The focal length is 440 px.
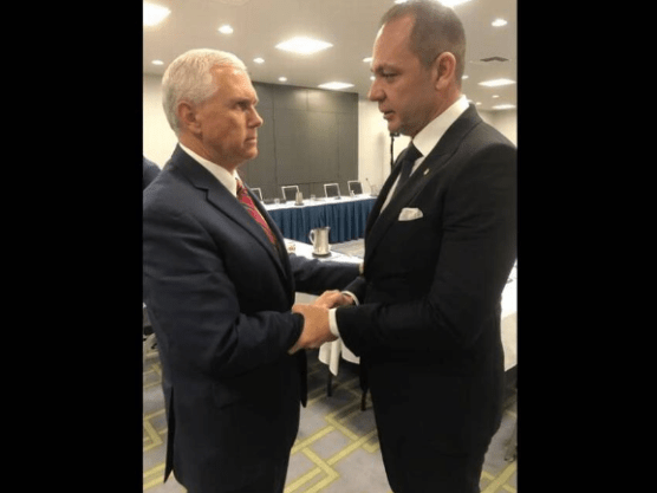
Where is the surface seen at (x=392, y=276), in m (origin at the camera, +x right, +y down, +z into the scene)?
(0.15, 0.07, 1.06)

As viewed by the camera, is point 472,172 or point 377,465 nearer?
point 472,172

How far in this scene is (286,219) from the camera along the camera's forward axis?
739 centimetres

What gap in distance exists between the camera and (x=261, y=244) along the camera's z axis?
3.64 feet

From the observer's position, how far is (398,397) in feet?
3.71

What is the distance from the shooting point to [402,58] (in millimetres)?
1010

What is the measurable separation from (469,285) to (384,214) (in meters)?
0.26

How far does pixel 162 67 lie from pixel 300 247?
6.01 meters

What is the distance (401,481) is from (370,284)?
20.6 inches

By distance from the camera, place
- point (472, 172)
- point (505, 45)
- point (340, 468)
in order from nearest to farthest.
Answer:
point (472, 172)
point (340, 468)
point (505, 45)

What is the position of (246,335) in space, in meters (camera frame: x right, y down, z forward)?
(-0.19, 0.20, 1.00)

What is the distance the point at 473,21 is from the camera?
555 cm

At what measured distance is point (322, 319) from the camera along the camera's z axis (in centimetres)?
112

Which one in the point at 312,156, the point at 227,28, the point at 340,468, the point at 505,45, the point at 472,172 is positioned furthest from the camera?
the point at 312,156

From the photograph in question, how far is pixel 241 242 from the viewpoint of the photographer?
1.06 m

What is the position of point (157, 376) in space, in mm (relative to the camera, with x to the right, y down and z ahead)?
(-1271, 968, 3259)

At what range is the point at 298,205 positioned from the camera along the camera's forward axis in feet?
25.5

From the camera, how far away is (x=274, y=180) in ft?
35.5

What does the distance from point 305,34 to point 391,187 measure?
223 inches

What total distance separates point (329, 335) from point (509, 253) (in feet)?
1.52

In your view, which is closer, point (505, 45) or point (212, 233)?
point (212, 233)

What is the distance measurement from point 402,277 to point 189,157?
621 millimetres

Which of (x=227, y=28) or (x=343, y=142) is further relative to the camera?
(x=343, y=142)
